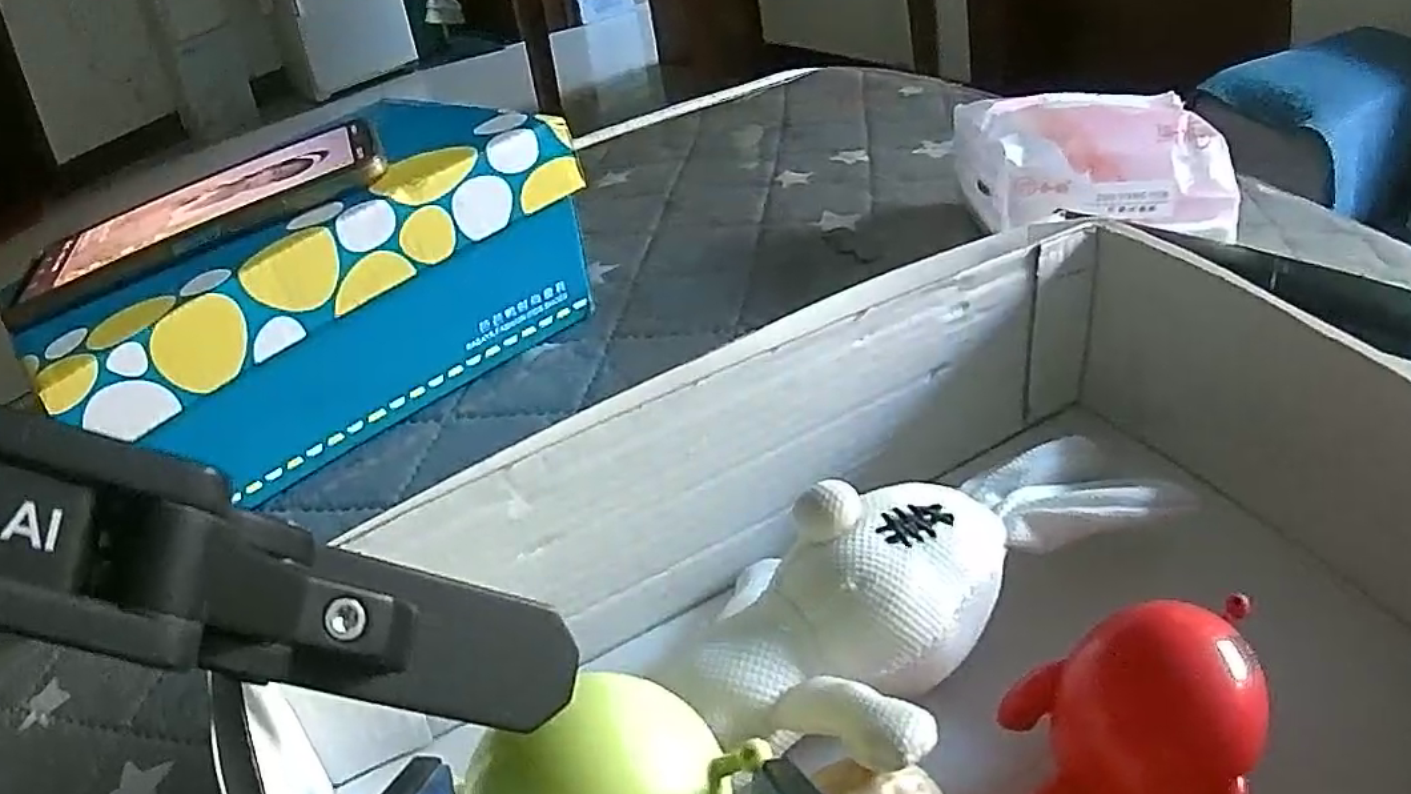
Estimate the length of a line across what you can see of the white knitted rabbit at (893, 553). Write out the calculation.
Actual size ≈ 4.9 cm
Edges: (825, 481), (976, 641)
Size in pixels = √((976 - 825)² + (641 - 481)²) = 220 px
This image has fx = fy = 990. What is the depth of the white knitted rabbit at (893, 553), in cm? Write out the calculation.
Distance = focal length × actual size / size in pixels = 990 × 4.9 / 220 = 22.1 cm
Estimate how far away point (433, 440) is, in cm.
37.3
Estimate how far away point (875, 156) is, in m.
0.52
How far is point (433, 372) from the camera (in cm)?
38.3
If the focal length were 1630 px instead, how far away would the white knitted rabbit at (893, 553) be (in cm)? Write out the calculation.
Distance = focal length × actual size / size in pixels = 1630 × 4.9 / 220 = 36.3 cm
